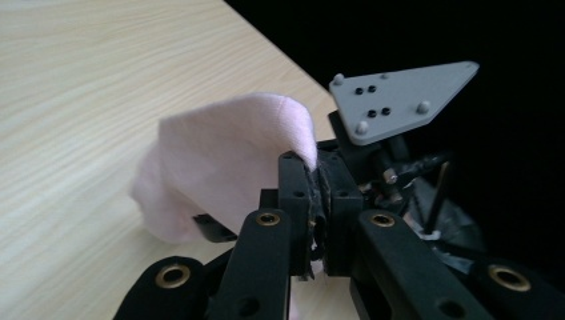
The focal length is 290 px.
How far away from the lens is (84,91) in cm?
28.6

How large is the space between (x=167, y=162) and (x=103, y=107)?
0.523 ft

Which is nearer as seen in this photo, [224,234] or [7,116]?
[224,234]

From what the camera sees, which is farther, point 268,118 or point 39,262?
point 39,262

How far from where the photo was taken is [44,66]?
28.1 cm

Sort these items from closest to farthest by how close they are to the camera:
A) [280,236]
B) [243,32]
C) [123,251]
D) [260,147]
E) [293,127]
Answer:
[280,236]
[293,127]
[260,147]
[123,251]
[243,32]

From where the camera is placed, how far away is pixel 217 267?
0.066 meters

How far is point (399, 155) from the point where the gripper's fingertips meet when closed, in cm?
7.2

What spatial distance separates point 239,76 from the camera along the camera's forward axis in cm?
39.5

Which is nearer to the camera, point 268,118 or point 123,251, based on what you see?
point 268,118

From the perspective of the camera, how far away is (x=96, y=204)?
0.780 ft

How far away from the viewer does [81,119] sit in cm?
27.0

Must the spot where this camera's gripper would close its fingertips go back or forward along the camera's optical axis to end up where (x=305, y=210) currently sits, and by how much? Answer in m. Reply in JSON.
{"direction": "back", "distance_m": 0.034}

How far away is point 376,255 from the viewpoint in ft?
0.199

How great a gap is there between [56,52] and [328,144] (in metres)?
0.296

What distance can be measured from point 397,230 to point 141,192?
0.189m

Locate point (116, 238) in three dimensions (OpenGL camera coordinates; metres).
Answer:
(-0.134, -0.063, -0.232)

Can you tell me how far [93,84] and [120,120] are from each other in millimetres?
50

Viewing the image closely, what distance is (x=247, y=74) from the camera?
40.5cm

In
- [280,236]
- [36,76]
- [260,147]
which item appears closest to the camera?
[280,236]

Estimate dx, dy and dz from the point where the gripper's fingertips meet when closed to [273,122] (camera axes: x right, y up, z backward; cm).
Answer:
(-1.3, 2.3, -0.2)

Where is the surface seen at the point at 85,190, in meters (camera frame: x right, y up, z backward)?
(-0.165, -0.025, -0.240)

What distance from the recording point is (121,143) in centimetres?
27.4

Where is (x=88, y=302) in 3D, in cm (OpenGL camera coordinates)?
(-13.8, -10.1, -20.3)

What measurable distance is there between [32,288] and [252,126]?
19.8 cm

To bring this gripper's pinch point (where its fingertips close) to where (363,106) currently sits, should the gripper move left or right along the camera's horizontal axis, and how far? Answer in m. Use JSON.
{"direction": "right", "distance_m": 0.035}

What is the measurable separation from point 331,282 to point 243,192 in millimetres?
183
